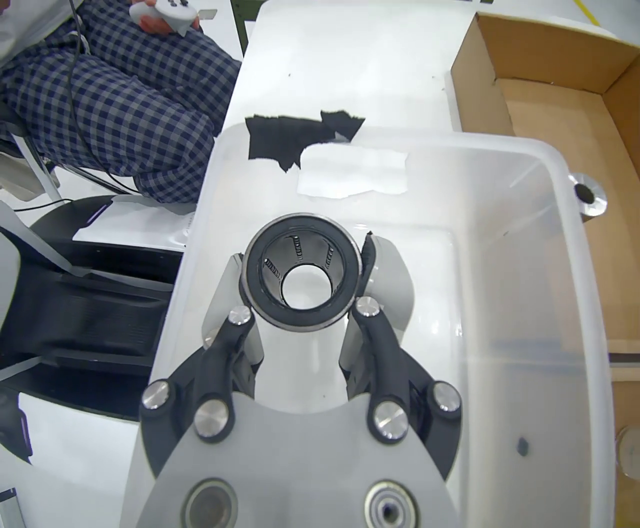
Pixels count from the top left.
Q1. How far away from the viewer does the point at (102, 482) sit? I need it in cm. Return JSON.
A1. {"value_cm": 34.2}

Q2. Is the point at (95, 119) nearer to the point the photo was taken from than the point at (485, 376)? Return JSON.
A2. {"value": false}

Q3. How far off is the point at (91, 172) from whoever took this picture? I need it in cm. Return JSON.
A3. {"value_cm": 56.2}

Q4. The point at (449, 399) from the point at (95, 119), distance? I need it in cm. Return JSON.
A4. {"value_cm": 54.4}

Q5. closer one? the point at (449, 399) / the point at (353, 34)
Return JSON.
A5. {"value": "point at (449, 399)"}

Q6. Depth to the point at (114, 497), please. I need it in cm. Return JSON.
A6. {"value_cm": 33.5}

